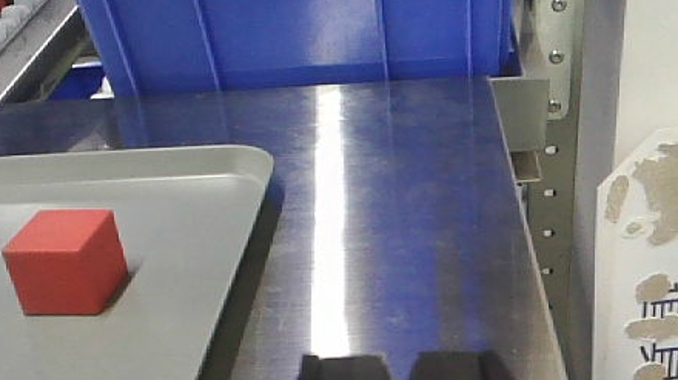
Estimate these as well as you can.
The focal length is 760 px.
Quick one: depth of the red block, in inches? 13.1 inches
Quick check: the red block wider than 4 inches? Nope
